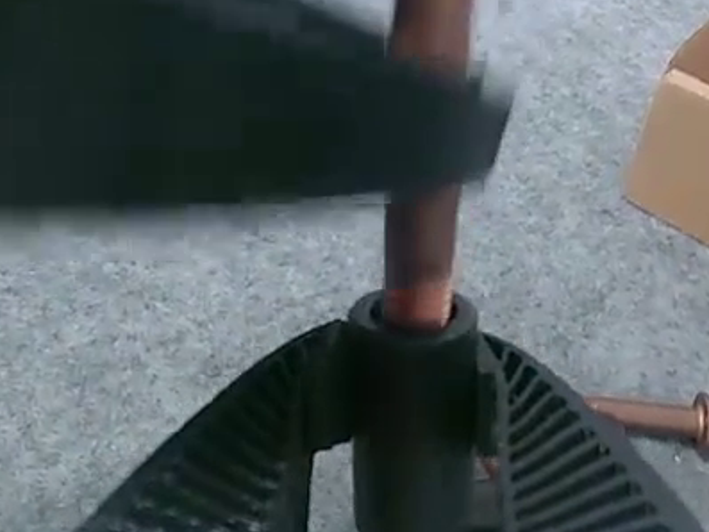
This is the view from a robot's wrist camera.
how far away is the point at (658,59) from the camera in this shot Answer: approximately 0.423 metres
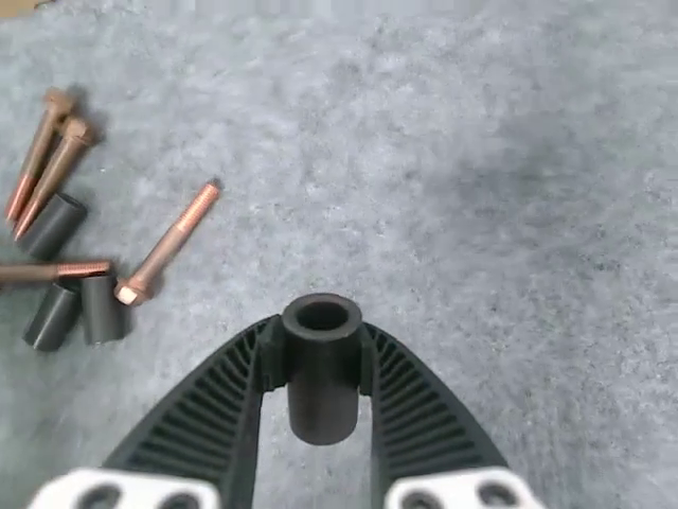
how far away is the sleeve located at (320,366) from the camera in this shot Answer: approximately 0.117 metres
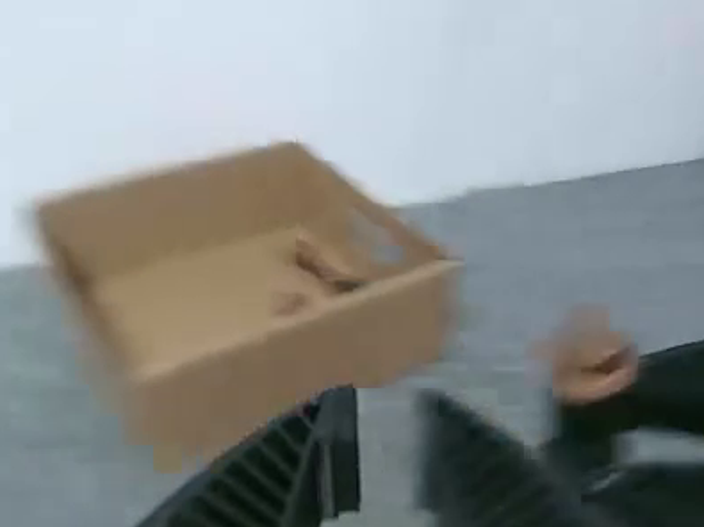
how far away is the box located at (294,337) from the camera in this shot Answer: approximately 0.405 metres
